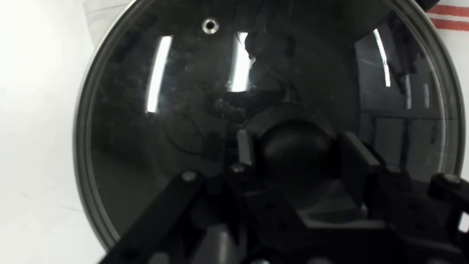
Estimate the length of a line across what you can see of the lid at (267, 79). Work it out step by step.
Actual size ≈ 24.9 cm
Edge pixels: (76, 120), (441, 43)
Apparent size = √((441 − 76)² + (120 − 43)²) = 373 px
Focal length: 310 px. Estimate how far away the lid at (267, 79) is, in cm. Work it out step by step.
Depth = focal length × actual size ÷ apparent size = 310 × 24.9 ÷ 373 = 20.7 cm
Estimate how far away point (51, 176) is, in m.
0.325
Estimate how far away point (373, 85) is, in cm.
21.7
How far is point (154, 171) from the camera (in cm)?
21.7
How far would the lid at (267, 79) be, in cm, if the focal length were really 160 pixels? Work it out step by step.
Depth = focal length × actual size ÷ apparent size = 160 × 24.9 ÷ 373 = 10.7 cm
